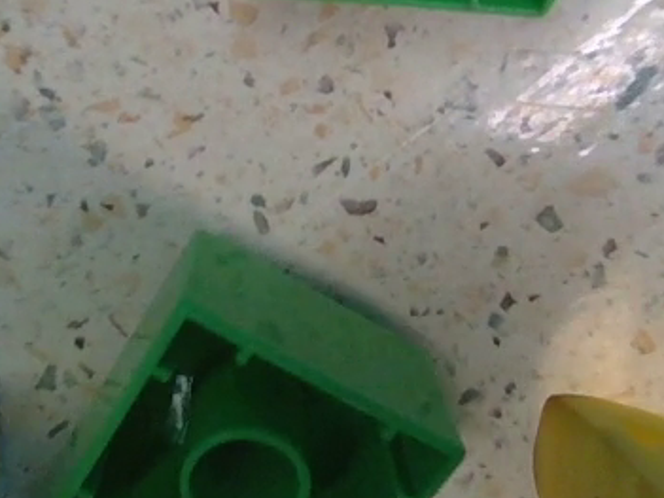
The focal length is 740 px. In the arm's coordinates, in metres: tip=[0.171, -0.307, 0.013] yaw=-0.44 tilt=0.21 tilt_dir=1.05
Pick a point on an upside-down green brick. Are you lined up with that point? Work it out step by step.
Upside-down green brick: at (235, 468)
Spot straight below the gripper: (261, 432)
Gap right in the image ≈ -0.003 m
Gap up in the image ≈ 0.004 m
Image right, in the arm's axes = (cos(yaw), sin(yaw)) = (cos(-0.44), sin(-0.44)) = (0.905, -0.426)
Image up, in the arm's axes = (-sin(yaw), cos(yaw)) = (0.426, 0.905)
Move = gap right * image right + gap up * image up = -0.003 * (0.905, -0.426) + 0.004 * (0.426, 0.905) = (-0.001, 0.005) m
New position = tip + move = (0.171, -0.307) + (-0.001, 0.005) = (0.170, -0.302) m
Distance to move = sqrt((-0.001)^2 + 0.005^2) = 0.005 m
Lined up (within 0.02 m)? 0.005 < 0.02, so yes
